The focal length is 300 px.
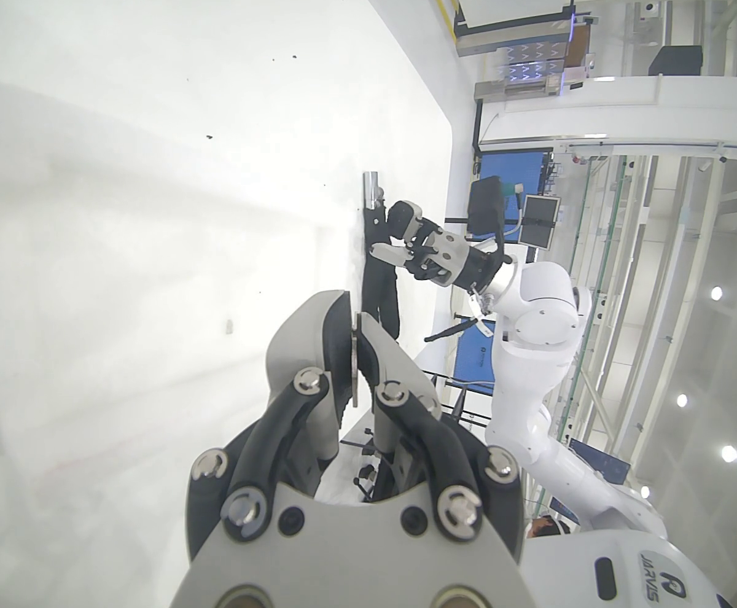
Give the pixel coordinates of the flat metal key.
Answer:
[354,370]

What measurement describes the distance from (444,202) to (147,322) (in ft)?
2.46

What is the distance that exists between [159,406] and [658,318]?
5.05 metres

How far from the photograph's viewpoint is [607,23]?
3216mm

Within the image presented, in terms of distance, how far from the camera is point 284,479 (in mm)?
70

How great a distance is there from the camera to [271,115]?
24.1 cm

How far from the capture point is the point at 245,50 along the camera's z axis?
0.21 metres

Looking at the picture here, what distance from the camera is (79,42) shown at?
120 millimetres

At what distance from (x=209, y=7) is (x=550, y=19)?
11.629 ft

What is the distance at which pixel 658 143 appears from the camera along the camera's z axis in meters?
3.05

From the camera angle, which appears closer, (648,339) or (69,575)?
(69,575)

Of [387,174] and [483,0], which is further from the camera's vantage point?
[483,0]

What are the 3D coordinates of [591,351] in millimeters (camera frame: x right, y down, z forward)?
(3234, 688, 4332)

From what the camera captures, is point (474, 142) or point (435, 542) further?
point (474, 142)

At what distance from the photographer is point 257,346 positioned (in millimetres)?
245

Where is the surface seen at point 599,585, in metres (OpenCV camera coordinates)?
(0.298, 0.359, 0.343)

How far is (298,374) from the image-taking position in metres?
0.09

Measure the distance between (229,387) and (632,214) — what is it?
5104 millimetres
